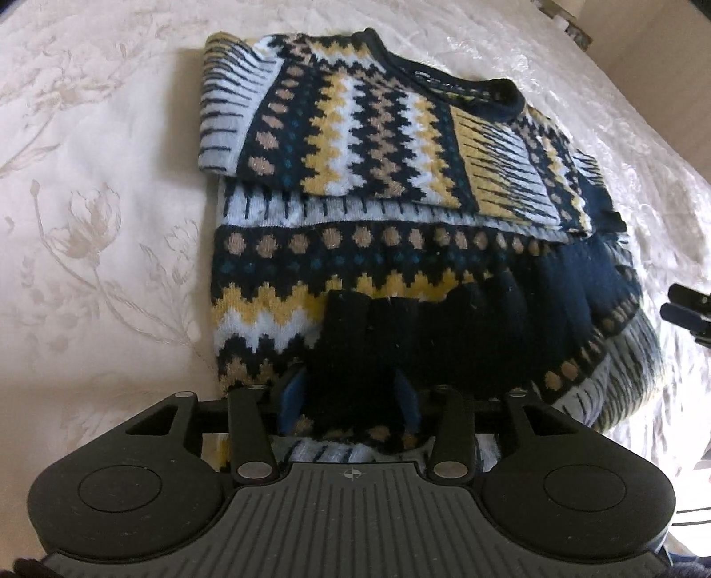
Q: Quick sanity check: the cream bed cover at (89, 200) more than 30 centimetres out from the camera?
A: no
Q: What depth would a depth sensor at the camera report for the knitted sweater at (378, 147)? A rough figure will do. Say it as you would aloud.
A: nineteen centimetres
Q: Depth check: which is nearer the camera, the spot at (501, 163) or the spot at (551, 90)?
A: the spot at (501, 163)
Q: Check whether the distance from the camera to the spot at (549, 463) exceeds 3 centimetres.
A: yes
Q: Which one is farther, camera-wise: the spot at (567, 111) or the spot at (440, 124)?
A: the spot at (567, 111)
